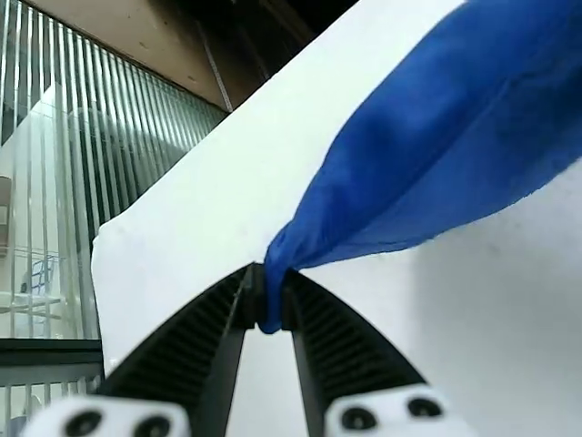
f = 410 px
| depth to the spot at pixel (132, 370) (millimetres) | 86 |
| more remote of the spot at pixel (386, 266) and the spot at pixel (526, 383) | spot at pixel (386, 266) |
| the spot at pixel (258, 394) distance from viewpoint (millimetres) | 422 |
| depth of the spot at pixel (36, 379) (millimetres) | 564 |
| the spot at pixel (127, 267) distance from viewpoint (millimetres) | 618 |
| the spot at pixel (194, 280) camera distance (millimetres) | 524 |
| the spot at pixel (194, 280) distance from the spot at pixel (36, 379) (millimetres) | 269 |
